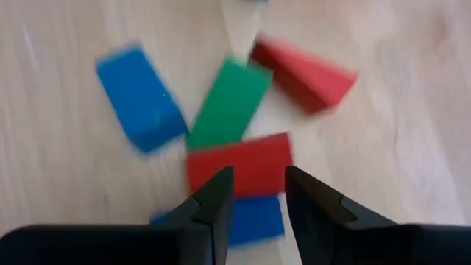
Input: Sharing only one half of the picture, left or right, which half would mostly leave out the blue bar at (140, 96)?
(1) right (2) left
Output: (1) right
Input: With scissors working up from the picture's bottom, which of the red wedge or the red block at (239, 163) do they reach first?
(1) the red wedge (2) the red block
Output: (2) the red block
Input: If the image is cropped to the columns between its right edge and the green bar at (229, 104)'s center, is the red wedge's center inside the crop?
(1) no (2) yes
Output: (2) yes
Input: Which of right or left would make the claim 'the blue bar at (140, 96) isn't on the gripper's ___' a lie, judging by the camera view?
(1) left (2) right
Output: (1) left
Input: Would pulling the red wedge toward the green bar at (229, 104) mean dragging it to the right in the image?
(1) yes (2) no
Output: (2) no
